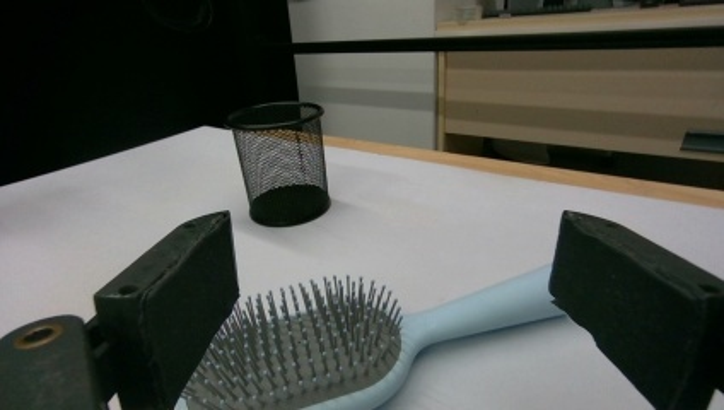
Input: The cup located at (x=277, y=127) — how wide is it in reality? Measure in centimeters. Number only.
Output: 7.4
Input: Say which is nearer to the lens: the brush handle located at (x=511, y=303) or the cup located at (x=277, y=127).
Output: brush handle
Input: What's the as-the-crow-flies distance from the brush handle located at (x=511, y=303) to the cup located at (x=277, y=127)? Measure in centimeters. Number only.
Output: 21.5
